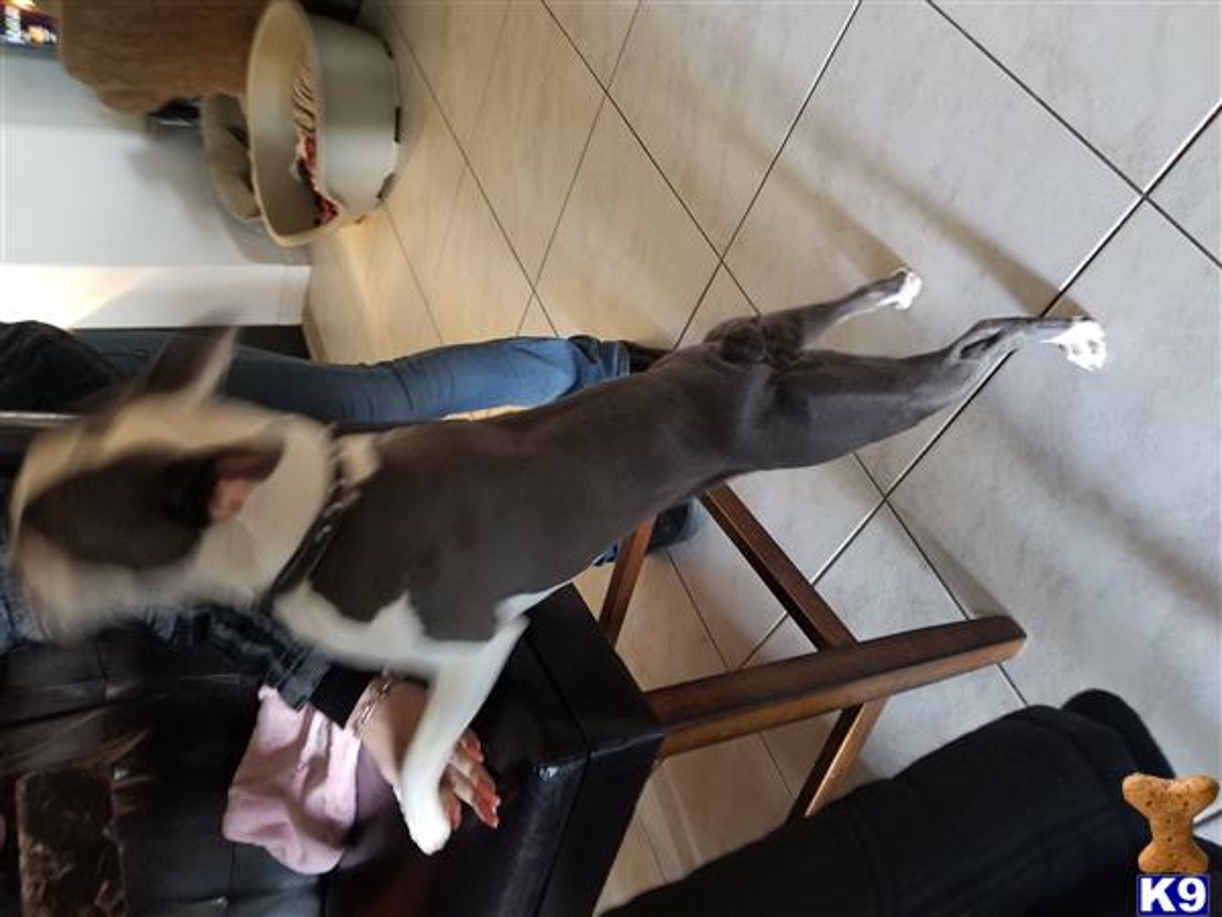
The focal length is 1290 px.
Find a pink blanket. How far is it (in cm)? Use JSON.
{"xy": [294, 787], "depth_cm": 126.5}
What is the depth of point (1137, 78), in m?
1.129
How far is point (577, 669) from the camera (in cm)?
108.4
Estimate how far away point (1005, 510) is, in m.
1.265
